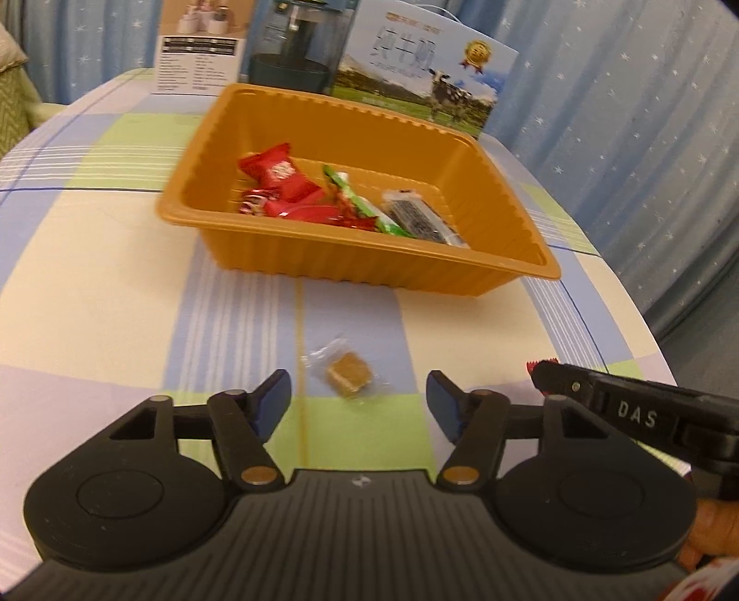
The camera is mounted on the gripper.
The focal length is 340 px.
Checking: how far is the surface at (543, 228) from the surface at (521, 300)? about 18.6 cm
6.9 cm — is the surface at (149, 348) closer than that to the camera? nope
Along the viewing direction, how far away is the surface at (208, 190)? about 21.2 cm
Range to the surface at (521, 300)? about 30.2 cm
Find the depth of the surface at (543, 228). about 42.5 cm
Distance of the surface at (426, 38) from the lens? about 40.9 cm
